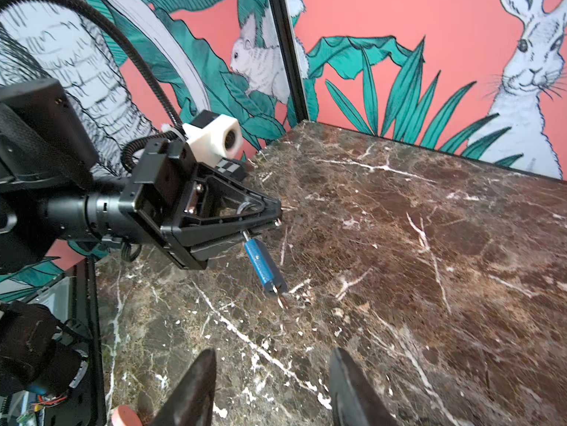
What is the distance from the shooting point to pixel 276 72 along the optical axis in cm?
75.1

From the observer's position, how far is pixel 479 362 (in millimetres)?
273

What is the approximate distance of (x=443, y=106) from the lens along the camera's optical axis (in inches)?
20.08

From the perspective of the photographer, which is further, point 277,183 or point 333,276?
point 277,183

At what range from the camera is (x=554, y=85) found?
0.38m

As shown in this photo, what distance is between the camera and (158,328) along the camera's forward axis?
40.6cm

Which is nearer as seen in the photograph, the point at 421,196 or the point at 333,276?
the point at 333,276

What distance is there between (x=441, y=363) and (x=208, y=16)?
0.75 meters

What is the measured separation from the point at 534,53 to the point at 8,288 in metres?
1.07

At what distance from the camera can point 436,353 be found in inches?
11.31

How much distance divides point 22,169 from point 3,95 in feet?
0.14

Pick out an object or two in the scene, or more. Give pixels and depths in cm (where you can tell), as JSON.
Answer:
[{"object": "blue padlock", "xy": [263, 267], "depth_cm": 17.5}, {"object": "key", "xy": [277, 290]}, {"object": "table", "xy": [457, 258], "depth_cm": 35.9}]

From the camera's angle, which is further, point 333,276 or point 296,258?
point 296,258

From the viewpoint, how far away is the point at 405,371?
0.28 metres

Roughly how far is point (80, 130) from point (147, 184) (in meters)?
0.08

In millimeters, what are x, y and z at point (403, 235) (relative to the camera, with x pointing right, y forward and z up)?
(191, 409, -35)

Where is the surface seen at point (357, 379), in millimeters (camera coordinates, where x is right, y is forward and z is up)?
(21, 72, -45)

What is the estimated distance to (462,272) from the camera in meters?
0.34
